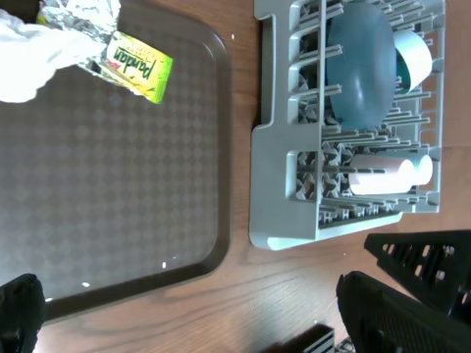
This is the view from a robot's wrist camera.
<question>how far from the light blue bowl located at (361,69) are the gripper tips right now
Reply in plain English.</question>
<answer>roughly 440 mm</answer>
